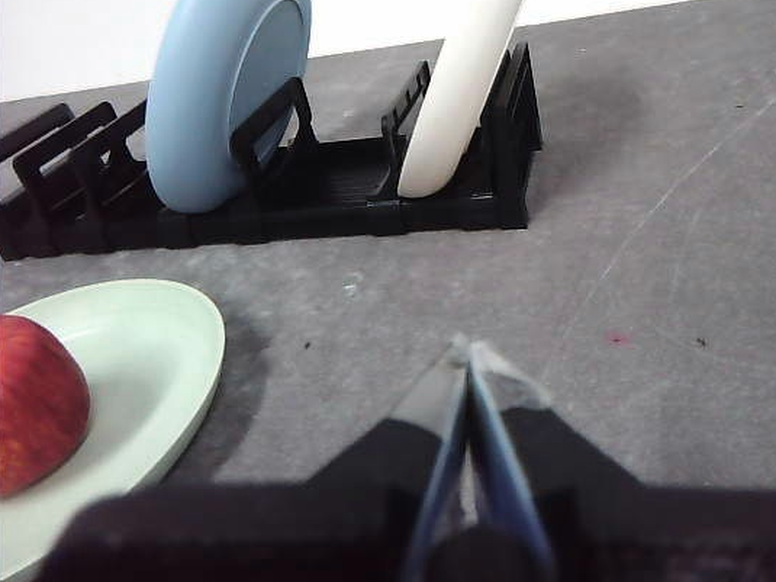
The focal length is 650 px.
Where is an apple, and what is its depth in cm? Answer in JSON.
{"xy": [41, 386], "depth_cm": 27.7}
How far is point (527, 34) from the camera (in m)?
0.713
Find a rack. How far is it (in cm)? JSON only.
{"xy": [105, 183], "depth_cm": 46.9}
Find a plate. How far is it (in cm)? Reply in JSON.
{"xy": [237, 34], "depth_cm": 36.2}
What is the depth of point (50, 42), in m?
0.839
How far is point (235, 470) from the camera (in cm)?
28.3
